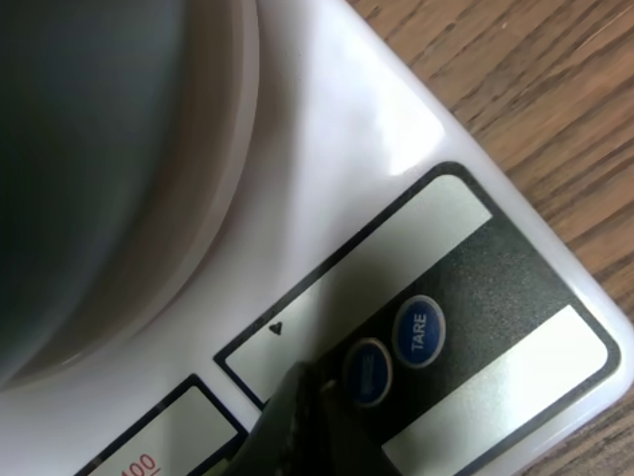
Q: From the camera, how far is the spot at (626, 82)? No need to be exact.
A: I'd estimate 10 centimeters.
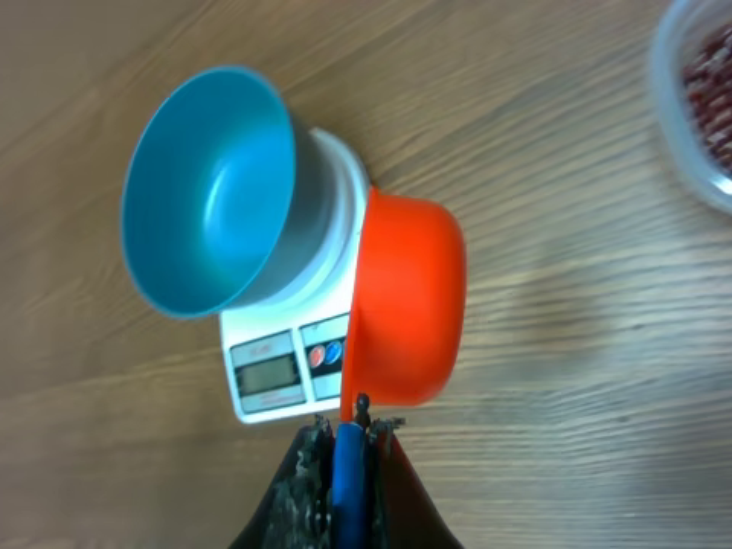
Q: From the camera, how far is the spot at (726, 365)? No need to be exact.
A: I'd estimate 25 centimeters.
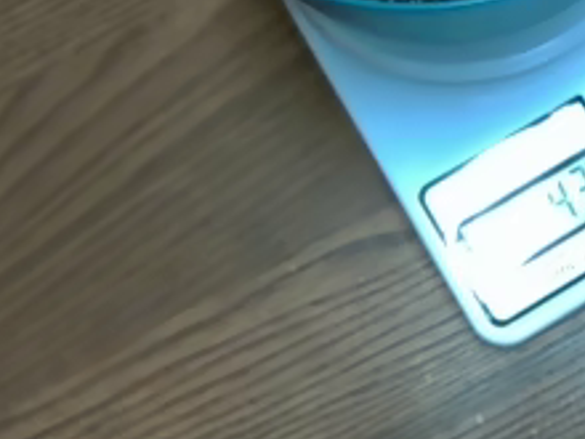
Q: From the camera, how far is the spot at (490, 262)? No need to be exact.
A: I'd estimate 29 centimeters.
